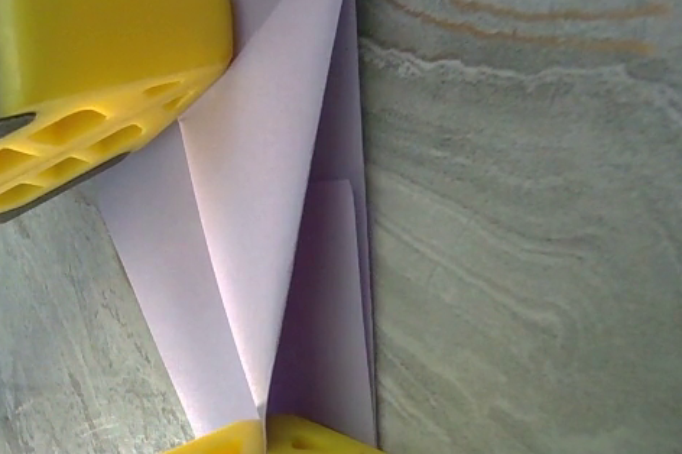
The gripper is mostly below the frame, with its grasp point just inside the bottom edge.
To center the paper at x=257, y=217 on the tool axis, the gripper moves 0.001 m to the left and 0.032 m up.
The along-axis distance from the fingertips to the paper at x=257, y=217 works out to 0.020 m.
